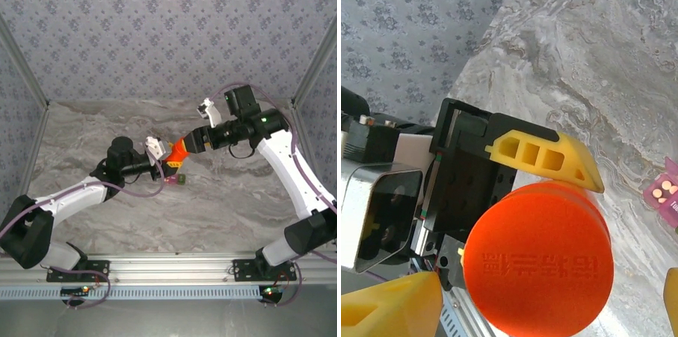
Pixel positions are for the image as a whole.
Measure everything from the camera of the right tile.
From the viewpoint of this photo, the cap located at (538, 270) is 0.09 m away.
